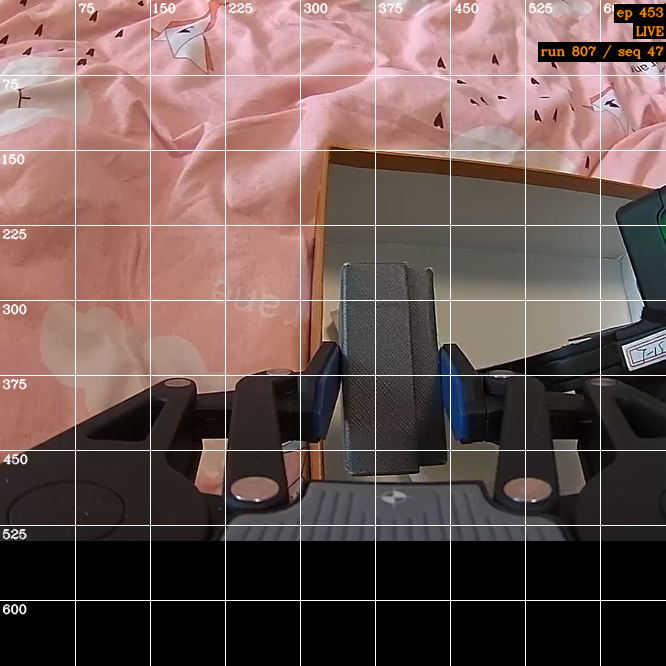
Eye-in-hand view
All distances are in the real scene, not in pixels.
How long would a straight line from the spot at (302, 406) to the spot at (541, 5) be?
81.5 cm

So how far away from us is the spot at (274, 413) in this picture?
8.9 cm

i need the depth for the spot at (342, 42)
47.6 cm

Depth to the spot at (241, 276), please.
33.2 cm

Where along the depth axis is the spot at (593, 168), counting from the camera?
45.0 cm

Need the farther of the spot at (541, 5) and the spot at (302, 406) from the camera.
the spot at (541, 5)

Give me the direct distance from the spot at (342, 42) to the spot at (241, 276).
30.4 cm

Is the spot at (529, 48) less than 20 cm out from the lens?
no

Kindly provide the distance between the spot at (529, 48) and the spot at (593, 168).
21.5 cm

